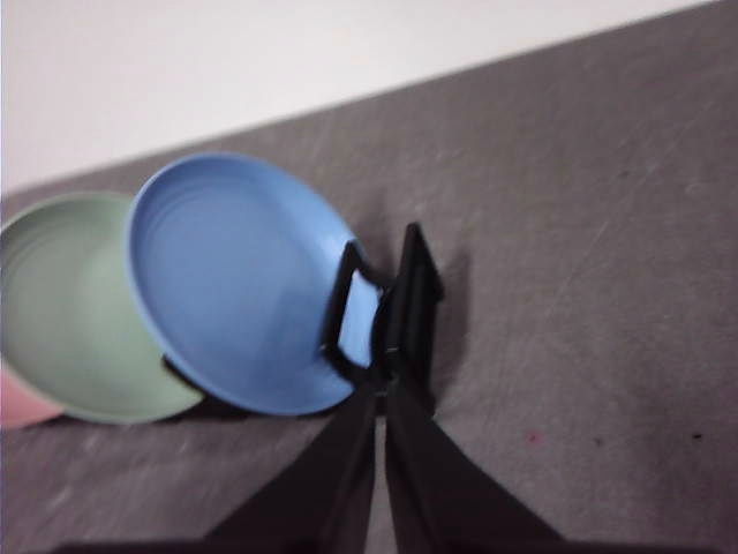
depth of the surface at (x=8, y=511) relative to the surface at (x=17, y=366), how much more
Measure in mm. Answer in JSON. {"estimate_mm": 78}
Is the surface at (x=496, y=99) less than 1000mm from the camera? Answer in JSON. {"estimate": true}
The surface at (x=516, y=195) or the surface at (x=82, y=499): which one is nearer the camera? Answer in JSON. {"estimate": "surface at (x=82, y=499)"}
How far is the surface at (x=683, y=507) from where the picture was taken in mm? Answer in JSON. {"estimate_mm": 274}
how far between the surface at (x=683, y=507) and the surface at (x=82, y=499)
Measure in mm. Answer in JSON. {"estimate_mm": 417}
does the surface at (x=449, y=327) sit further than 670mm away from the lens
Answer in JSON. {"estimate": false}
